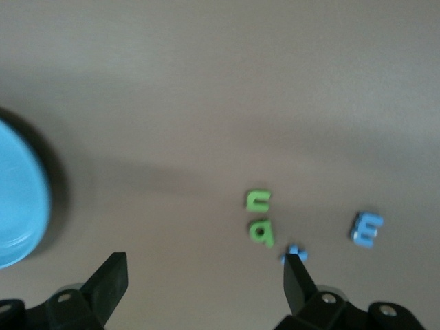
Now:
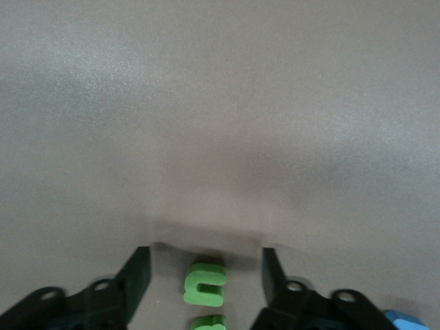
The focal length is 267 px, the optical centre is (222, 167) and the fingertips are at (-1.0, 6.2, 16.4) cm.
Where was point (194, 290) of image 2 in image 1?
[251, 203]
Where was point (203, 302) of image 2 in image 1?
[257, 210]
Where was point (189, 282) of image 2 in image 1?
[249, 199]
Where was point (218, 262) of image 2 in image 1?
[265, 188]
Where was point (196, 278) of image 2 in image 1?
[253, 196]
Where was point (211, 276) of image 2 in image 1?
[261, 195]
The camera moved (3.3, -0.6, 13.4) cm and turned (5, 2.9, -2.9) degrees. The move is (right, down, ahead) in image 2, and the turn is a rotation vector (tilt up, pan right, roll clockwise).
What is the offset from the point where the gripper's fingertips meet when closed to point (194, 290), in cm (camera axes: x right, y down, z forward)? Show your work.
Same point in image 1: (251, 203)
Lens distortion: small
Corrected for the turn = (251, 203) rotated by (-5, -2.9, 2.9) degrees = (235, 228)
Parallax in y = 228 - 290 = -62 px
Pixels from centre = 228 - 167 = 61 px
Depth = (focal length · move down - pixels from centre · move ahead) / parallax = (267 · (-0.6) - 61 · 13.4) / (-62) = (-160.2 - 817.4) / (-62) = -977.6 / (-62) = 15.8 cm
Right of the camera = (x - centre x) · depth / focal length = (194 - 222) · 15.8 / 267 = -1.7 cm
Down from the camera = (y - centre y) · depth / focal length = (290 - 167) · 15.8 / 267 = 7.3 cm
Offset = (right, down, depth) - fingertips = (-1.7, 7.3, 15.8) - (-1.0, 6.2, 16.4) = (-0.7, 1.1, -0.6) cm
Would closing now pinch that exact spot? maybe
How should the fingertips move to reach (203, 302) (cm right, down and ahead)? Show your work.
Same point in image 1: (257, 210)
Lens distortion: small
Corrected for the turn = (257, 210) rotated by (-5, -2.9, 2.9) degrees = (241, 235)
Parallax in y = 235 - 302 = -67 px
Pixels from centre = 235 - 167 = 68 px
Depth = (focal length · move down - pixels from centre · move ahead) / parallax = (267 · (-0.6) - 68 · 13.4) / (-67) = (-160.2 - 911.2) / (-67) = -1071.4 / (-67) = 16.0 cm
Right of the camera = (x - centre x) · depth / focal length = (203 - 222) · 16.0 / 267 = -1.1 cm
Down from the camera = (y - centre y) · depth / focal length = (302 - 167) · 16.0 / 267 = 8.1 cm
Offset = (right, down, depth) - fingertips = (-1.1, 8.1, 16.0) - (-1.0, 6.2, 16.4) = (-0.1, 1.9, -0.4) cm
Would closing now pinch that exact spot? no
